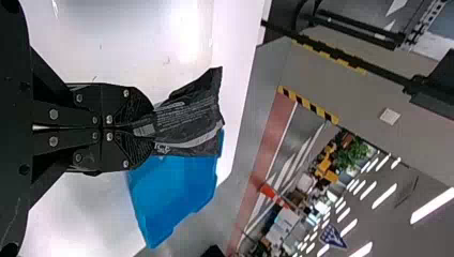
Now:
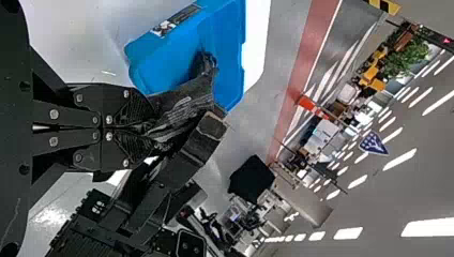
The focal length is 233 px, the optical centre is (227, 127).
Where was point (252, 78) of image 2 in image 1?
[221, 177]
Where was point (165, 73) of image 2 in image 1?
[152, 177]
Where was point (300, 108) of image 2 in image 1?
[262, 195]
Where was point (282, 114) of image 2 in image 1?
[244, 200]
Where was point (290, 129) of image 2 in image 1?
[252, 216]
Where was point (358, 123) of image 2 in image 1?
[317, 212]
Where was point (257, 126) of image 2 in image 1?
[219, 213]
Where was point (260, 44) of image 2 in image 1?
[231, 151]
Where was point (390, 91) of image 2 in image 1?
[343, 182]
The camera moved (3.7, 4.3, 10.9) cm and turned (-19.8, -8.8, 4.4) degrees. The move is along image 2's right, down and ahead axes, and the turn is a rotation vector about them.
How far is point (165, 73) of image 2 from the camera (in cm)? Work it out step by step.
Match in image 1: (152, 177)
Lens distortion: small
Corrected for the turn = (152, 177) rotated by (19.8, 8.8, -4.4) degrees = (192, 99)
Disparity in x = 192 - 165 = 27 px
Pixels from centre = 192 - 227 = -35 px
Depth = (focal length * move right - pixels from centre * move ahead) / disparity = (233 * 3.7 - (-35) * 10.9) / 27 = (862.1 - (-381.5)) / 27 = 1243.6 / 27 = 46.1 cm
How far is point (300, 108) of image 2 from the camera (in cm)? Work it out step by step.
Match in image 1: (262, 195)
Lens distortion: small
Corrected for the turn = (262, 195) rotated by (19.8, 8.8, -4.4) degrees = (300, 109)
Disparity in y = 109 - 108 = 1 px, too small to triangulate
Depth by eye ≈ 556.1 cm
